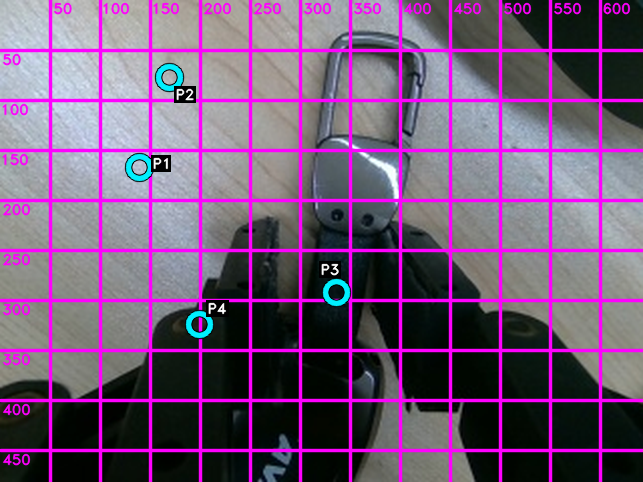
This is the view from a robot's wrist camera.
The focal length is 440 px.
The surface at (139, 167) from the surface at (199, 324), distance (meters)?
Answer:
0.050
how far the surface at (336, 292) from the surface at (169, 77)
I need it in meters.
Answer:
0.060
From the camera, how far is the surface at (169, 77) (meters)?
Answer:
0.095
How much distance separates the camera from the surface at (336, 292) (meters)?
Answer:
0.089
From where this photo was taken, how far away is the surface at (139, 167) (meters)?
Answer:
0.099
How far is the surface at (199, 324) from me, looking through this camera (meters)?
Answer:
0.067
